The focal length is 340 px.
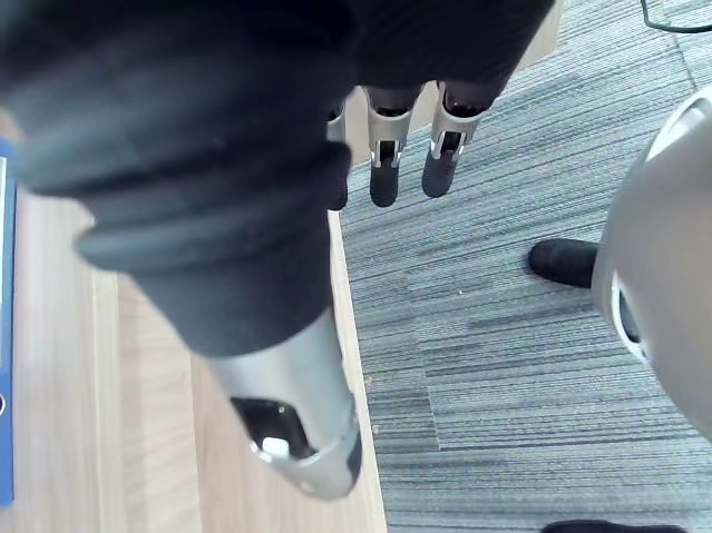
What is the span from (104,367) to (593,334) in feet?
1.97

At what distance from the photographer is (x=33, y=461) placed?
0.790ft

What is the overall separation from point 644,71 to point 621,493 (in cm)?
62.7

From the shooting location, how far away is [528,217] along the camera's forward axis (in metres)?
0.56

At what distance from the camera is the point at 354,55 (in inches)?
2.40

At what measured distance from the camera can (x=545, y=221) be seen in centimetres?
55.5

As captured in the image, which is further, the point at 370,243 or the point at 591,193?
the point at 370,243

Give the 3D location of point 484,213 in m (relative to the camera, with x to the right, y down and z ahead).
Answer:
(0.220, -0.092, 0.593)

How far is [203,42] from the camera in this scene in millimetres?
40

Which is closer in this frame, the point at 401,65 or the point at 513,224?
the point at 401,65

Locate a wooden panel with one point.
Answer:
[146,445]

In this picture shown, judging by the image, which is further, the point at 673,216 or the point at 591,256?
the point at 591,256

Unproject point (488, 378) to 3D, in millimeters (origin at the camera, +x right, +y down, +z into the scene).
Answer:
(215, 184, 549)

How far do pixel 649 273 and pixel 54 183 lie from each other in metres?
0.26

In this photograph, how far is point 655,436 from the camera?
460 millimetres

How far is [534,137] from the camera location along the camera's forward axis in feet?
1.91

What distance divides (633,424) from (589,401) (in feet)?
0.19

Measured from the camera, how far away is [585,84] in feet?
1.85
